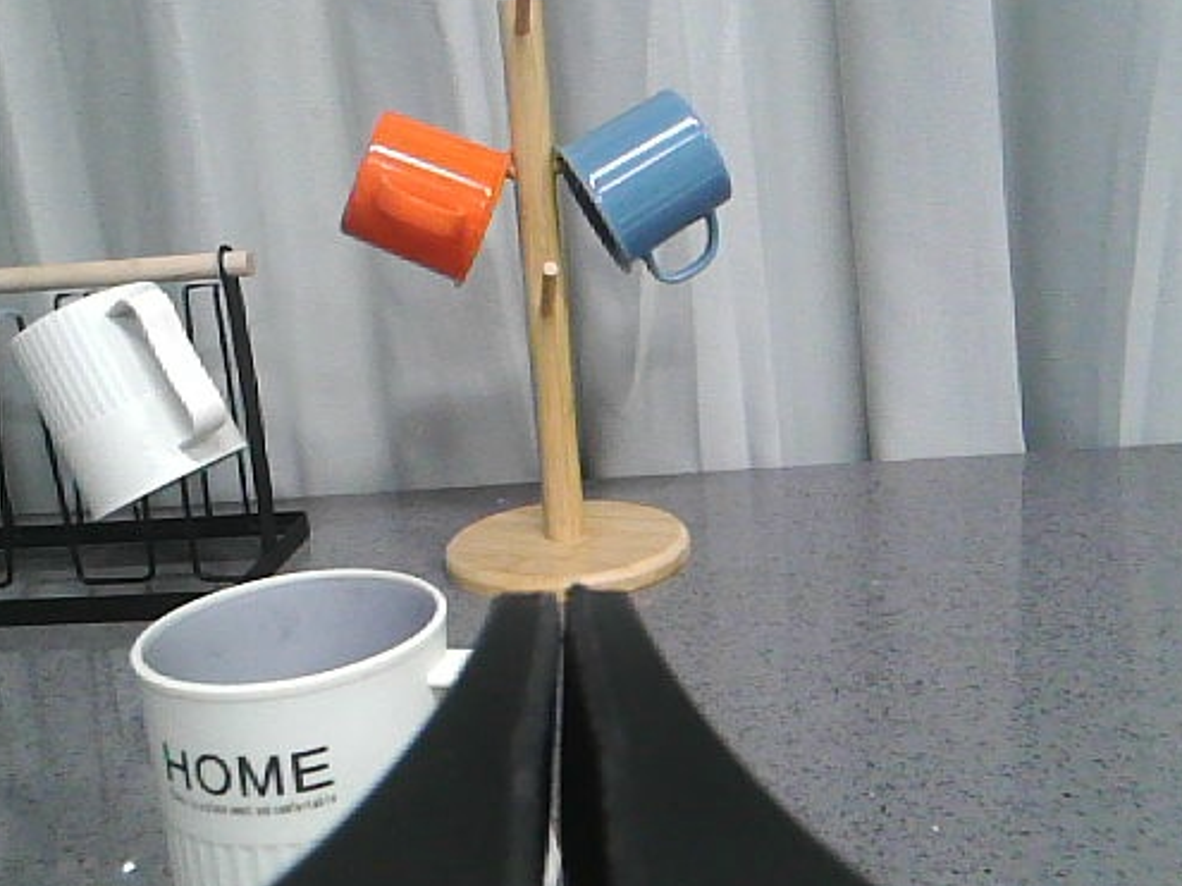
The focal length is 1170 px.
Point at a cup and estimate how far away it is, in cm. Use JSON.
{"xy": [645, 175], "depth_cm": 59.2}
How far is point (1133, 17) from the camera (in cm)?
69.6
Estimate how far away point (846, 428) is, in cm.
79.6
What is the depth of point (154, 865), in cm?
37.7
